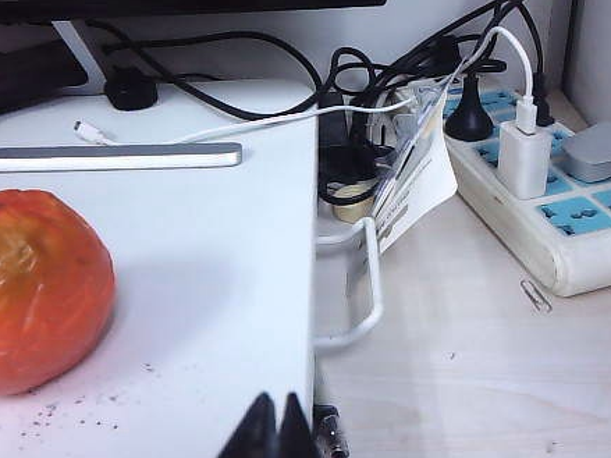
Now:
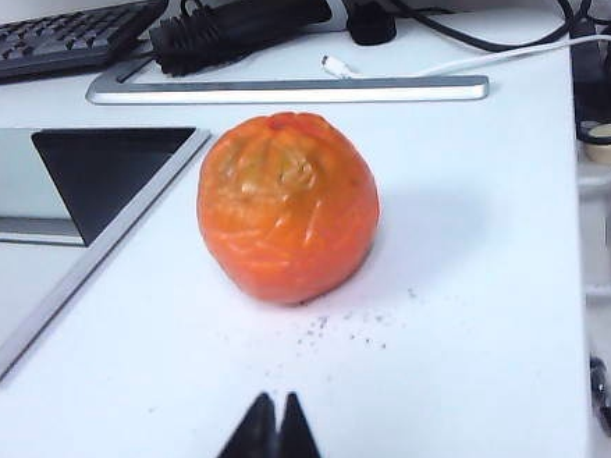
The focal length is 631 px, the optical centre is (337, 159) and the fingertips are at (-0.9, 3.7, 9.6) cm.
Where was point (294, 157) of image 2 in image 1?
[12, 239]
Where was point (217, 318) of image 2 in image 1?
out of view
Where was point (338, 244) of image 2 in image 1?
[65, 327]
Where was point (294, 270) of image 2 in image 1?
[13, 359]
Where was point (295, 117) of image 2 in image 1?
[20, 195]
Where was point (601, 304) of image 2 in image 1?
[337, 352]
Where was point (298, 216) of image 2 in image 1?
[16, 302]
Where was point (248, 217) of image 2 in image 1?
out of view
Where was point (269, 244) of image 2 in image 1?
out of view
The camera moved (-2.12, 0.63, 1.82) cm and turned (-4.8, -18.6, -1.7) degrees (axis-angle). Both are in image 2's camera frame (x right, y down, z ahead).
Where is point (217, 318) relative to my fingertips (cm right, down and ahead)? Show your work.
Match in image 1: out of view, so can't triangulate
Depth ~ 26.2 cm
Right of the camera = (x - centre x) * depth / focal length = (217 - 337) * 26.2 / 631 = -5.0 cm
Down from the camera = (y - centre y) * depth / focal length = (318 - 159) * 26.2 / 631 = 6.6 cm
Offset = (right, down, depth) - fingertips = (-5.0, 6.6, 26.2) - (-0.9, 3.7, 9.6) = (-4.1, 2.9, 16.6) cm
Would the fingertips close on that exact spot? no
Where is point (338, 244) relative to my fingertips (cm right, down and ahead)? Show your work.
Match in image 1: (65, 327)
Lens distortion: small
Corrected for the turn = (65, 327) rotated by (4.8, 18.6, 1.7) degrees = (284, 256)
Disparity in x = 284 - 338 = -54 px
Pixels from centre = 284 - 337 = -53 px
Depth = (focal length * move right - pixels from centre * move ahead) / disparity = (631 * (-2.12) - (-53) * 1.82) / (-54) = (-1337.72 - (-96.46)) / (-54) = -1241.26 / (-54) = 23.0 cm
Right of the camera = (x - centre x) * depth / focal length = (338 - 337) * 23.0 / 631 = 0.0 cm
Down from the camera = (y - centre y) * depth / focal length = (244 - 159) * 23.0 / 631 = 3.1 cm
Offset = (right, down, depth) - fingertips = (0.0, 3.1, 23.0) - (-0.9, 3.7, 9.6) = (0.9, -0.6, 13.4) cm
Would the fingertips close on that exact spot? no
